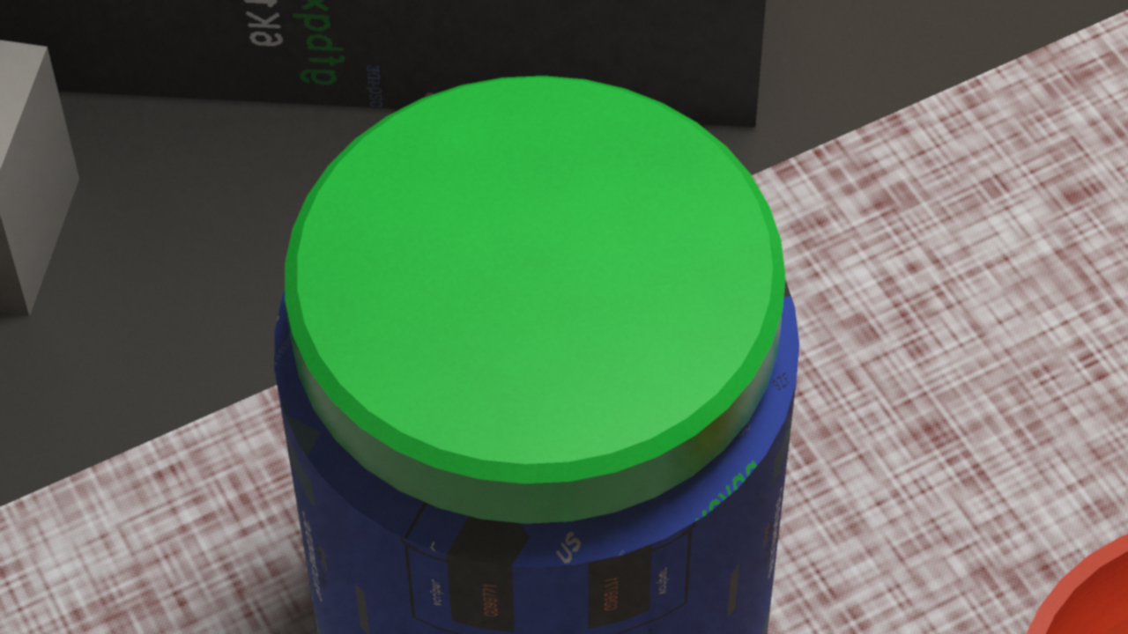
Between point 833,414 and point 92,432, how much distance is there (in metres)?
0.14

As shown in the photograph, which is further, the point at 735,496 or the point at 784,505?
the point at 784,505

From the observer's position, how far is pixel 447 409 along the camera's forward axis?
393mm

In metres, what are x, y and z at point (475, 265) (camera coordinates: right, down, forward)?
(-0.013, -0.008, 0.407)

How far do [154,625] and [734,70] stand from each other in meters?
0.16

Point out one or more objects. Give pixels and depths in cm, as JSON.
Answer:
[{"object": "jar", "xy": [538, 371], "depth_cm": 39.7}]

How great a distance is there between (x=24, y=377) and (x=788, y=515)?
0.15 m

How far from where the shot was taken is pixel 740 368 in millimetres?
397

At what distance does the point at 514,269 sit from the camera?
407mm

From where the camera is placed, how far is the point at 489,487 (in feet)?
1.28

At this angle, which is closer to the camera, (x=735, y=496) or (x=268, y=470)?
(x=735, y=496)

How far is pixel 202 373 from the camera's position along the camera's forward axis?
53.8cm

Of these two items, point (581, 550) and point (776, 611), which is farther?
point (776, 611)

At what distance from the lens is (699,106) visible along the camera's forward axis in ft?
1.86

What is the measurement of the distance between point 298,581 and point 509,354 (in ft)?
0.41

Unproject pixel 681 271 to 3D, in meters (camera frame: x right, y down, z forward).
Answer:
(0.017, -0.007, 0.406)

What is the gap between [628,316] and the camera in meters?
0.40

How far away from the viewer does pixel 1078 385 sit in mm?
533
